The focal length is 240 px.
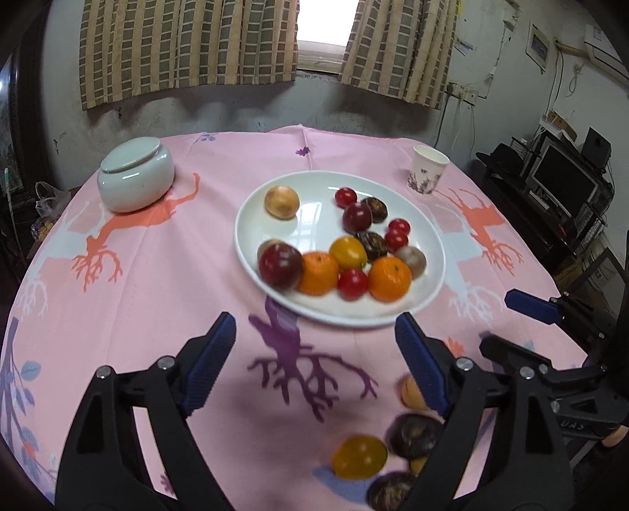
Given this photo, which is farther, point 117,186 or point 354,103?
point 354,103

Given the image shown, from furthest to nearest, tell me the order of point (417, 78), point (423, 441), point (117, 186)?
1. point (417, 78)
2. point (117, 186)
3. point (423, 441)

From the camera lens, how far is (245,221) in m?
0.270

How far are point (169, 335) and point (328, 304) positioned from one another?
15.7 centimetres

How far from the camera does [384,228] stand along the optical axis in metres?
0.329

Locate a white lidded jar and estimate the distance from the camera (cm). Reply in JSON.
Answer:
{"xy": [135, 172], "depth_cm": 25.8}

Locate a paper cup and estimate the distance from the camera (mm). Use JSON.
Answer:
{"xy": [429, 168], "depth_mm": 365}

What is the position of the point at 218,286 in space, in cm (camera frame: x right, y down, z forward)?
(-9.4, 3.6, 22.3)

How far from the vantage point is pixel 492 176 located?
1.018 meters

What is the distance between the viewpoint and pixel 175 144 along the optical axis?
1.413 ft

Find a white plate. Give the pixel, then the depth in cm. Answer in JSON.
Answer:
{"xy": [245, 219], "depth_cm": 27.3}

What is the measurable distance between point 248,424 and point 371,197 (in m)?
0.313

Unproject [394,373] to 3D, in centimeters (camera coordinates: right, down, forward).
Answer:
(7.3, 11.4, 19.3)

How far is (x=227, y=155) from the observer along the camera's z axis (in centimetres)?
41.3

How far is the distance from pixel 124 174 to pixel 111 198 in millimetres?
44

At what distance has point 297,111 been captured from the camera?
2.851 feet

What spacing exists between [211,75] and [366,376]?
3.015 feet

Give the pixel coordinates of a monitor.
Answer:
[561,181]

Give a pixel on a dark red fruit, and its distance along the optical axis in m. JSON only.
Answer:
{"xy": [280, 264], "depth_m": 0.194}

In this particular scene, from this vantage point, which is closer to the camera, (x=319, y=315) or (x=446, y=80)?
(x=319, y=315)

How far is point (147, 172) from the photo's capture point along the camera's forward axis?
27.2 centimetres

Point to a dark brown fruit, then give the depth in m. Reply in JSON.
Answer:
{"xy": [372, 245], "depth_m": 0.267}

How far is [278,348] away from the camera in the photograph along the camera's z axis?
0.618 ft
